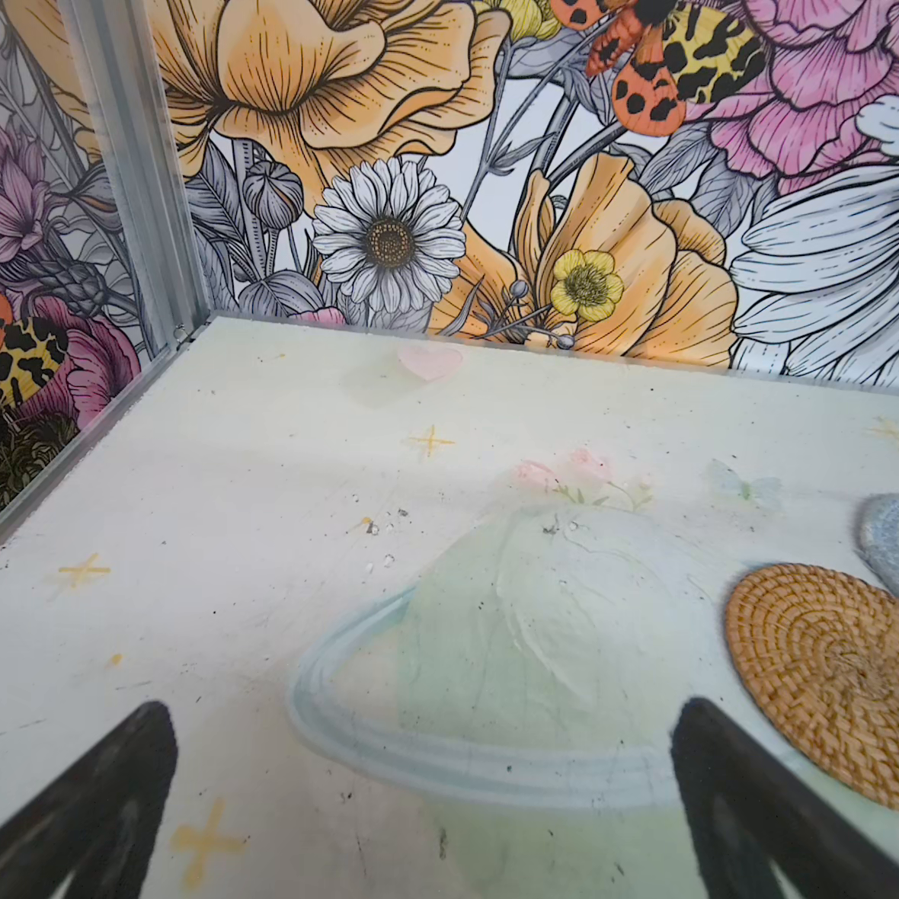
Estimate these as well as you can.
How far ahead of your fingertips is the scratched brown disc coaster seen at (x=859, y=680), counting only the way the gripper faces?

8.9 centimeters

My fingers vs the scratched brown disc coaster seen at (x=859, y=680): how far apart, left to right?

Right: 18.6 centimeters

